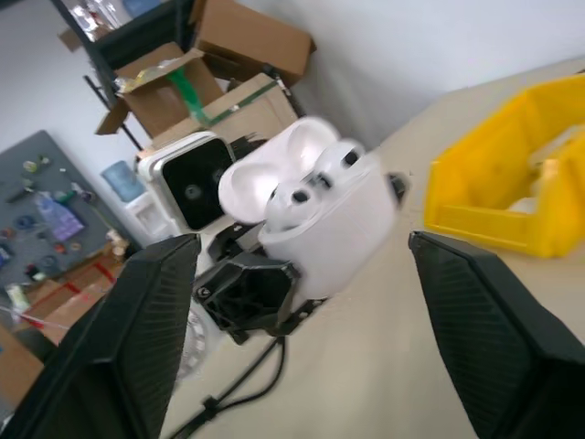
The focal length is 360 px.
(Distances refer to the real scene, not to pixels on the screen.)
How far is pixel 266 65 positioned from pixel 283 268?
84.0cm

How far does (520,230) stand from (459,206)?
67 mm

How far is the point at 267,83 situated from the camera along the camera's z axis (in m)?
0.88

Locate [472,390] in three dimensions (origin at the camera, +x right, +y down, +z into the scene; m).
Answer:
(0.037, 0.035, 0.072)

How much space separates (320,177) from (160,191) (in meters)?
0.08

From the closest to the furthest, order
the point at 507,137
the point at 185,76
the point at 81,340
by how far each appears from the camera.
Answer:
the point at 81,340
the point at 507,137
the point at 185,76

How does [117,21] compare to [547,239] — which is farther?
[117,21]

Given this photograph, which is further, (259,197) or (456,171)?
(456,171)

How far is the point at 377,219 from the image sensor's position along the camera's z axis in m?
0.14

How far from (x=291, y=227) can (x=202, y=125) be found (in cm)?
79.4

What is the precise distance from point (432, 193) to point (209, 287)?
0.893 ft

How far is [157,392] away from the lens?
6.7 cm

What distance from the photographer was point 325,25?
90.2 cm

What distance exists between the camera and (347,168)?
0.14 meters

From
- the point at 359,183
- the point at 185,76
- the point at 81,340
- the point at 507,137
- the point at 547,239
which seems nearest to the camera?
the point at 81,340

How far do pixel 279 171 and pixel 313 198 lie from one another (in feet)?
0.12

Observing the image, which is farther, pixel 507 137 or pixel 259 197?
pixel 507 137

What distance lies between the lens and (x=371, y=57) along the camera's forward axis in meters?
0.88

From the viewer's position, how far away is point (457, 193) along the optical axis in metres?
0.36

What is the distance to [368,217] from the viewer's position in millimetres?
134

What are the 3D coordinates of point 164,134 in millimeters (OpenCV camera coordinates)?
(-297, -202, 861)

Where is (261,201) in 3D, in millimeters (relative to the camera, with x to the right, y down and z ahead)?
(-12, -8, 165)

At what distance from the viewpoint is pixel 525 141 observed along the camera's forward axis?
15.24 inches
